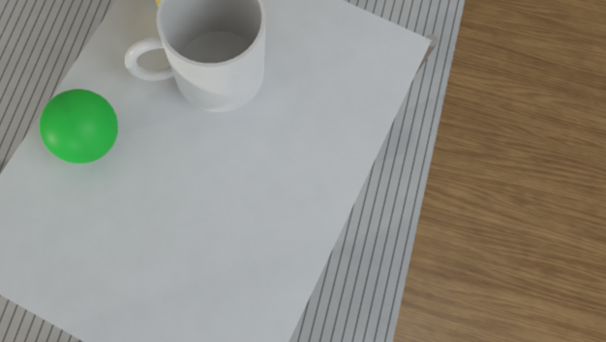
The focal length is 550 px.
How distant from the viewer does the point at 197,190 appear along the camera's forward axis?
0.499 meters

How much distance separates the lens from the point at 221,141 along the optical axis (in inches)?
20.18

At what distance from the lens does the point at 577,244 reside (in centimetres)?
156.2

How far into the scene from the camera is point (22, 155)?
49.4cm

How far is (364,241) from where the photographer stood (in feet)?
2.599

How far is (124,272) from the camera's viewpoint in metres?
0.476

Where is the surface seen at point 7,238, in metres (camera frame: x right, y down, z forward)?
(-0.266, 0.061, 0.475)

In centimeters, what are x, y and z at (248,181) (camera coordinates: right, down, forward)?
(-5.1, 0.9, 50.6)

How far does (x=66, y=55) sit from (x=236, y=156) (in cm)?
46.9

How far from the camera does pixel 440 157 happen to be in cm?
159.2

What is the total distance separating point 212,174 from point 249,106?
7.5cm

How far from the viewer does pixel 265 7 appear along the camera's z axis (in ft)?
1.806

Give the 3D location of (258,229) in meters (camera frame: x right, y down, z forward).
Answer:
(-0.040, 0.053, 0.496)

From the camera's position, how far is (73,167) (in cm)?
49.5
